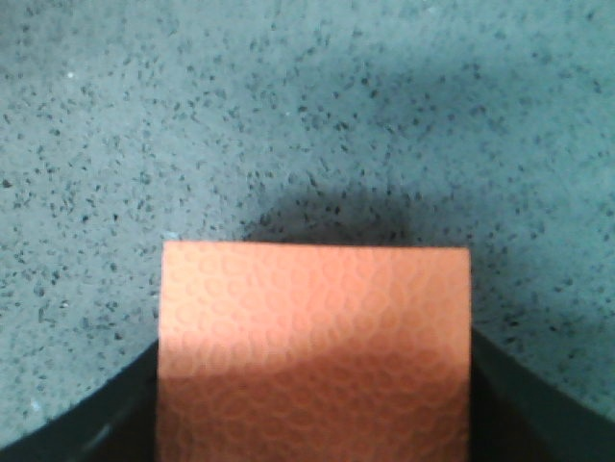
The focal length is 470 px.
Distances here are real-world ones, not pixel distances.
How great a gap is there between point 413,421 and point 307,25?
13.1 cm

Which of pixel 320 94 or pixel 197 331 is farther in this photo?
pixel 320 94

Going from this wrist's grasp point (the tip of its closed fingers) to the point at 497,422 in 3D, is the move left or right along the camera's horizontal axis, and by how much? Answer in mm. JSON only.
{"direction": "right", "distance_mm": 29}

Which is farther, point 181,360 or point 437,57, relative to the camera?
point 437,57

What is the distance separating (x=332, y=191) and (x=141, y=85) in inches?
3.02

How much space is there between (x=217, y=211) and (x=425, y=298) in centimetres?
9.1

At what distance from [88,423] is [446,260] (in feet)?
0.21

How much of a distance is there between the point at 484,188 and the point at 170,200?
0.10 metres

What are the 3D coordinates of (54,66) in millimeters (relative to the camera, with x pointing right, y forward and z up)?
(-89, 169, 54)

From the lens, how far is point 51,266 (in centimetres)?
16.1

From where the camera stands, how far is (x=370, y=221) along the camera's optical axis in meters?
0.15

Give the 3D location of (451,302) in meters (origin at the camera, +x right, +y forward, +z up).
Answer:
(0.027, 0.087, -0.015)

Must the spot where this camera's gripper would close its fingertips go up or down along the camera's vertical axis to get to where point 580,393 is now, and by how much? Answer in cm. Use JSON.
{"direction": "down", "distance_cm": 2.0}

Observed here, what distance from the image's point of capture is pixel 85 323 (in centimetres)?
15.9

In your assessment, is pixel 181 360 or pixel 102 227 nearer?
pixel 181 360

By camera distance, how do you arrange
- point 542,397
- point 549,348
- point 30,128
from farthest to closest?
1. point 30,128
2. point 549,348
3. point 542,397

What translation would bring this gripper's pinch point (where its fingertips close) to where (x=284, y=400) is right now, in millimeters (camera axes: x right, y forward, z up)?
(-6, -32, 0)

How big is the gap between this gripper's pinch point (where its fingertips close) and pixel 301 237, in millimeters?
48

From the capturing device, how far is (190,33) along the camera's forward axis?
16.7 centimetres

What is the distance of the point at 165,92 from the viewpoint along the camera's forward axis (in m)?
0.17

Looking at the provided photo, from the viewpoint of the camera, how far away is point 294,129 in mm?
161

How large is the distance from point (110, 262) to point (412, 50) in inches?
4.87

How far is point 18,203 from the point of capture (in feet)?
0.54

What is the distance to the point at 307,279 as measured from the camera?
0.09 metres

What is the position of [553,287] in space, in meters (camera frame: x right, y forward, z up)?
(0.077, 0.147, -0.021)

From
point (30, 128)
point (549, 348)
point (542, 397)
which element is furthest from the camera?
point (30, 128)

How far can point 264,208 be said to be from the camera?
0.16 metres
